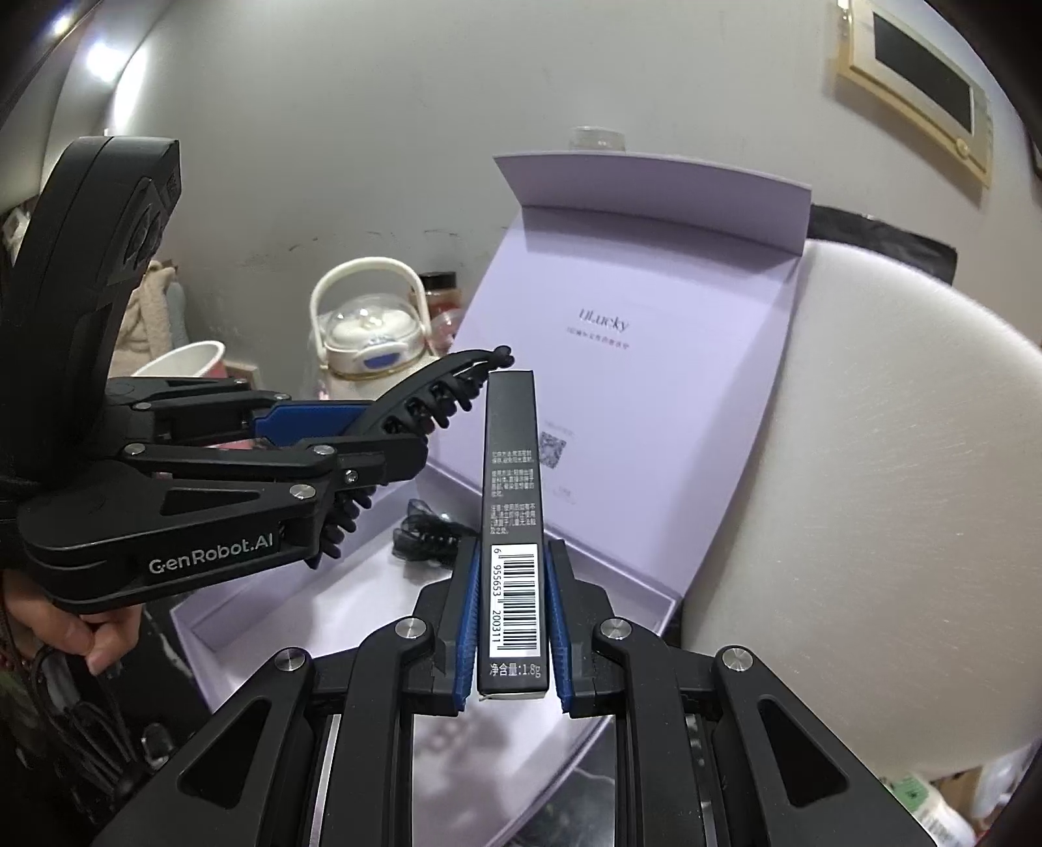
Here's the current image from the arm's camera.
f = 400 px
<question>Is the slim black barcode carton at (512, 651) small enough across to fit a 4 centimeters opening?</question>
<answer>yes</answer>
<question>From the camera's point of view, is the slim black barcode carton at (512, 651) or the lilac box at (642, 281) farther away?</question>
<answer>the lilac box</answer>
